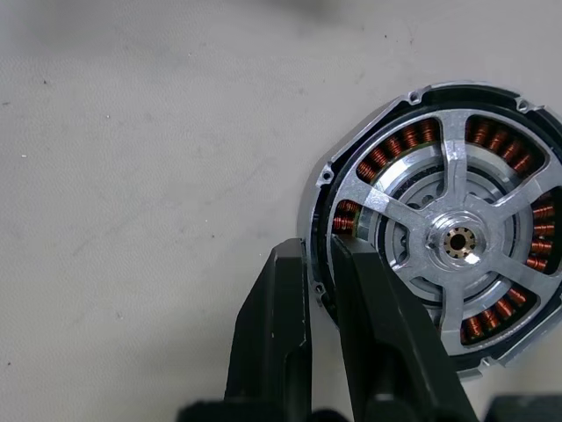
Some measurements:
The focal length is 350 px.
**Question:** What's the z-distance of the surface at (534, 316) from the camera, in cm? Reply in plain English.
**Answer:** It's 10.8 centimeters away.

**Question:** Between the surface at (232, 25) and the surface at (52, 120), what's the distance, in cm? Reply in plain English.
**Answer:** Roughly 6.8 centimeters.

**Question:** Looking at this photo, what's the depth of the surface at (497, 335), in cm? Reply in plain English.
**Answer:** Around 11.0 centimeters.

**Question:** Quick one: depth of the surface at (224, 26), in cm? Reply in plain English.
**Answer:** The surface at (224, 26) sits about 11.7 centimeters away.

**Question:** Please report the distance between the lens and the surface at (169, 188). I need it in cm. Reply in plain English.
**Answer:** 12.0 centimeters, roughly.

